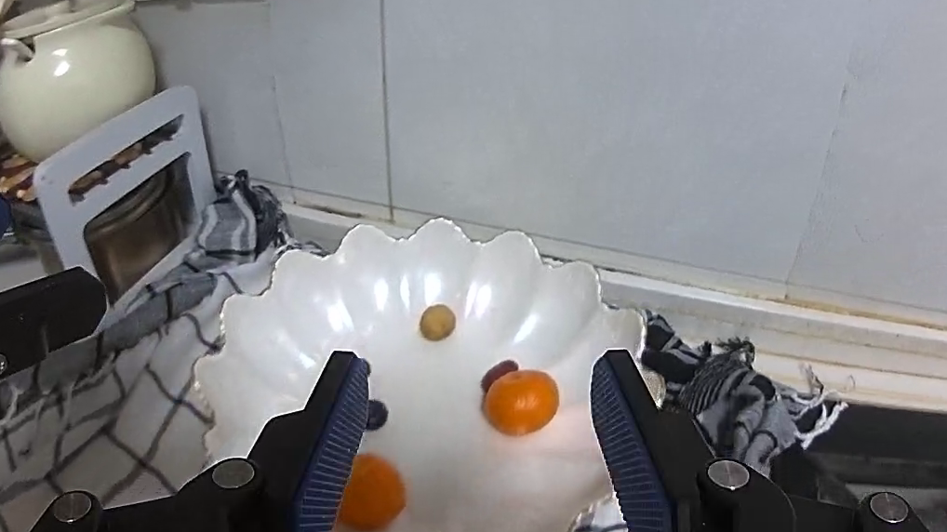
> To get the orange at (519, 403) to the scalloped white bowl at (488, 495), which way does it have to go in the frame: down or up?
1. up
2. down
2.
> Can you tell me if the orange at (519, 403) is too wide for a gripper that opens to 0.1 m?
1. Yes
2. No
2.
